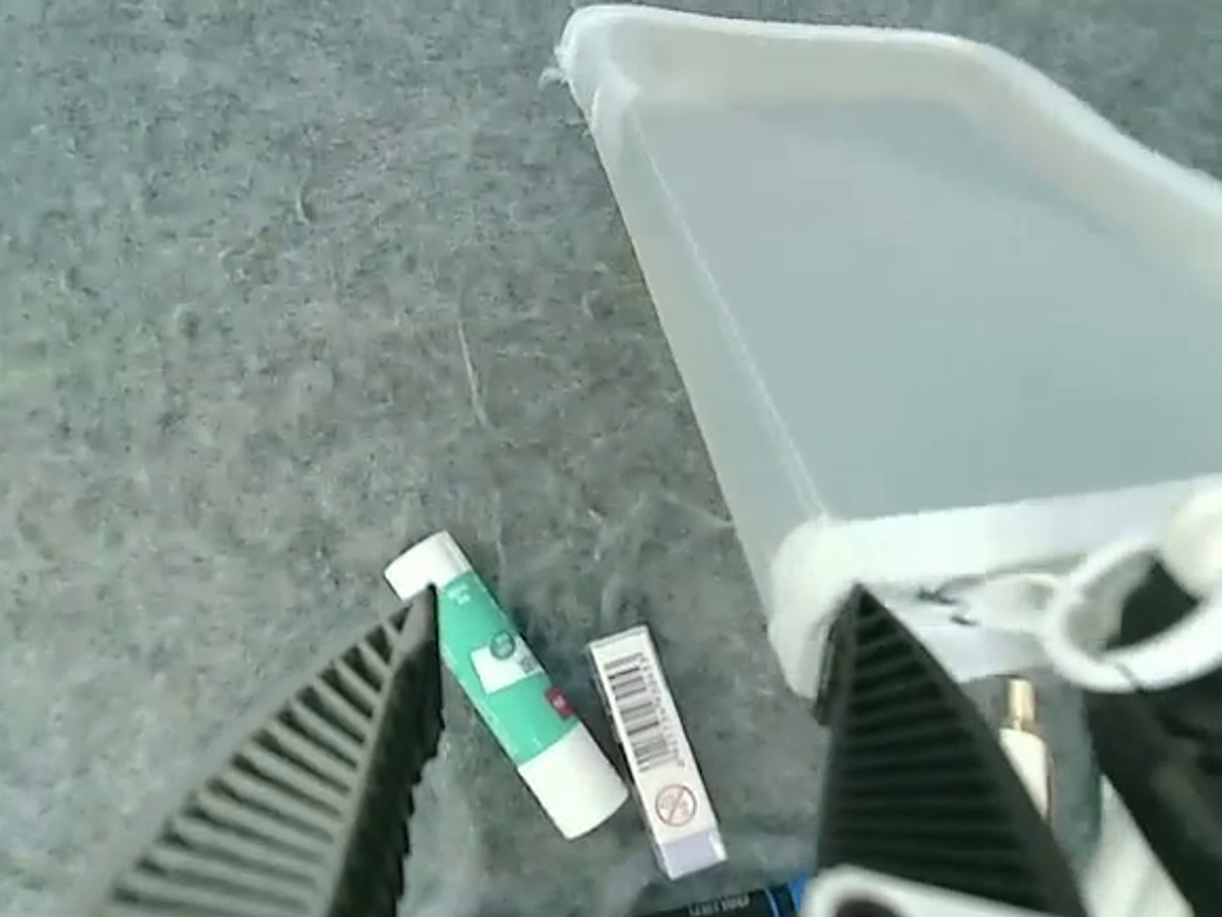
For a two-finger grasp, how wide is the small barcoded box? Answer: Around 1.6 centimetres across.
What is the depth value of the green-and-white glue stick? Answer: The depth is 23.7 centimetres.
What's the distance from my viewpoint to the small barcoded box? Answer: Maybe 24.1 centimetres.
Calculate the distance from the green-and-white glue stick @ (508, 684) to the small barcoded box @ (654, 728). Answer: Estimated: 3.9 centimetres.
